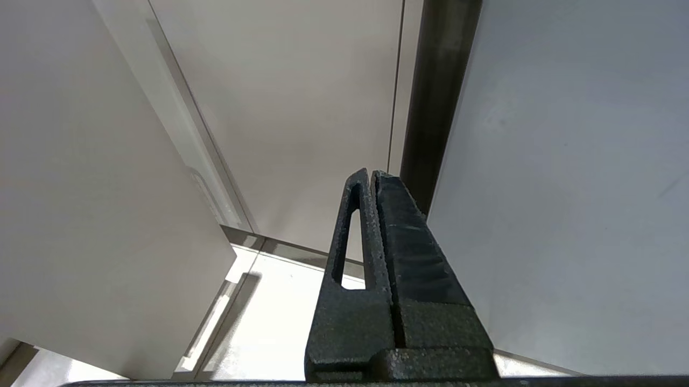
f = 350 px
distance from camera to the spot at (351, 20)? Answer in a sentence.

It's 37.9 cm away.

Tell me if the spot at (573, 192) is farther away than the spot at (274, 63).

No.

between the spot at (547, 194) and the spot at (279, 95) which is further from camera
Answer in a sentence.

I'd go with the spot at (279, 95).

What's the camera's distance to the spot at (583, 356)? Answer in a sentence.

It's roughly 64.3 cm from the lens.

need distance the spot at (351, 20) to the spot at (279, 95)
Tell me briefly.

~16.0 cm

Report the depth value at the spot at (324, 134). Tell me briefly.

Depth: 53.1 cm.

